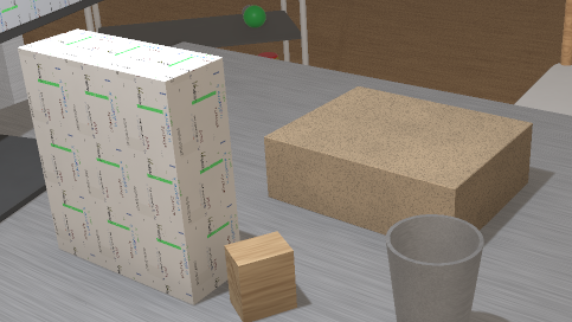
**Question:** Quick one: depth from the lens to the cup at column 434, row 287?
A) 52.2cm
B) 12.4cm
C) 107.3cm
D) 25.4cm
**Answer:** A

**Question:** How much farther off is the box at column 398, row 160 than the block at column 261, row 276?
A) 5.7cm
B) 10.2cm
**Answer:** B

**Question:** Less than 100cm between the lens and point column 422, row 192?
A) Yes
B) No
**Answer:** A

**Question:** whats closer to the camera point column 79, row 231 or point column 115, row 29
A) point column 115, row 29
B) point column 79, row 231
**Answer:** B

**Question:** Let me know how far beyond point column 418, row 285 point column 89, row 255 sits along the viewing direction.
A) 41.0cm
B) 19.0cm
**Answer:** B

